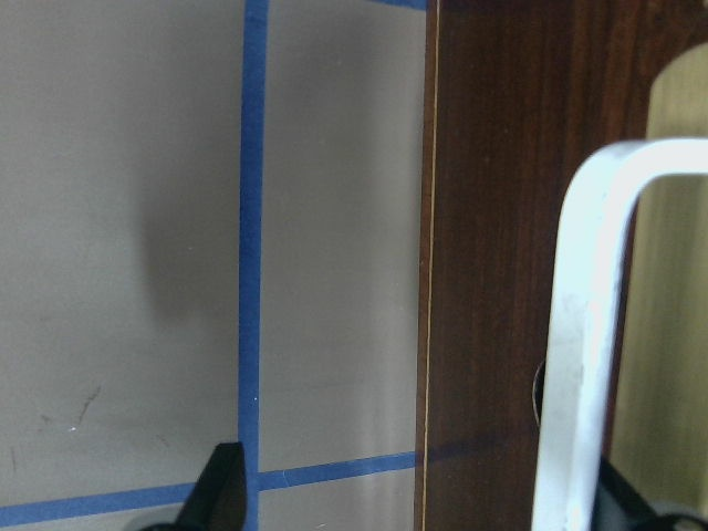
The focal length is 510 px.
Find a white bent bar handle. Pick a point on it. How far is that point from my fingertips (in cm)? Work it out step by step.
Where the fingertips would meet: pixel (396, 451), depth ≈ 16.0 cm
White bent bar handle: pixel (608, 183), depth ≈ 11.0 cm
Forward = object depth - fingertip depth = 11.0 - 16.0 = -5.0 cm
Right of the fingertips ≈ 4.2 cm
Down from the fingertips ≈ -7.6 cm
Total distance = sqrt(forward^2 + right^2 + down^2) = sqrt((-5.0)^2 + 4.2^2 + (-7.6)^2) = 10.0 cm
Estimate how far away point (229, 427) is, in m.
0.251
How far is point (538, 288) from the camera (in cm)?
18.8
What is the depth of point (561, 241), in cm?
12.4
